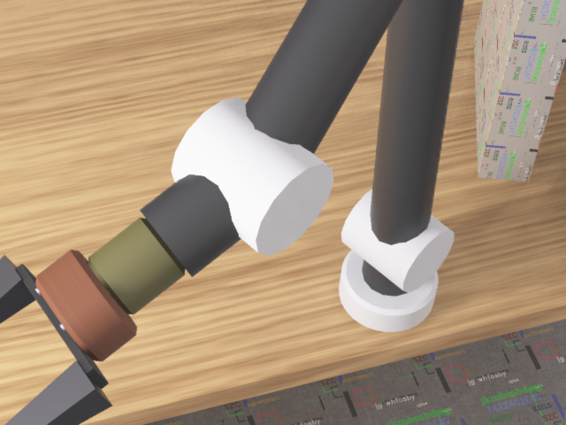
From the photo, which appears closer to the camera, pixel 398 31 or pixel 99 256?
pixel 99 256

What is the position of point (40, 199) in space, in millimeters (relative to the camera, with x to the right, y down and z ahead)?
(-243, -13, 1426)

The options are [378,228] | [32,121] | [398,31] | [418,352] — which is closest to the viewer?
[398,31]

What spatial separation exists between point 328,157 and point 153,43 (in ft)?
0.808

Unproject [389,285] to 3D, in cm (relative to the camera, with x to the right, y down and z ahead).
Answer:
(9.9, 6.8, 132.2)

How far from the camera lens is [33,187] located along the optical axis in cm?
143.5

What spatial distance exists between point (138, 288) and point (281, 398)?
1265mm

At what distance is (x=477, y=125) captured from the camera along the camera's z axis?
1.520m

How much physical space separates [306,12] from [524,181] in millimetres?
625

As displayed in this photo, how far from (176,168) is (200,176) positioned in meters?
0.022

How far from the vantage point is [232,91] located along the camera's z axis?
1.535 meters

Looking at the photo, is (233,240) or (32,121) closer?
(233,240)

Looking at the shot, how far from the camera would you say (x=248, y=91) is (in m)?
1.537

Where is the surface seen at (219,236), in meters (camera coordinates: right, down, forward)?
(-0.039, 0.015, 0.886)

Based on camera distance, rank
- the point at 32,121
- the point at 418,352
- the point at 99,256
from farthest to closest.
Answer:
the point at 32,121 > the point at 418,352 > the point at 99,256

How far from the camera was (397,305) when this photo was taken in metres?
1.328

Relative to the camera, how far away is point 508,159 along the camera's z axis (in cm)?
145.4

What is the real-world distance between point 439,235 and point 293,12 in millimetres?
443

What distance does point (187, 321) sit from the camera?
1344mm

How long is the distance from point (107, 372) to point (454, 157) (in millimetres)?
440

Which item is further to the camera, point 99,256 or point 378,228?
point 378,228

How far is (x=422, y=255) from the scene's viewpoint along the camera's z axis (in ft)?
4.164

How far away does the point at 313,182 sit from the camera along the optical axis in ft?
2.918
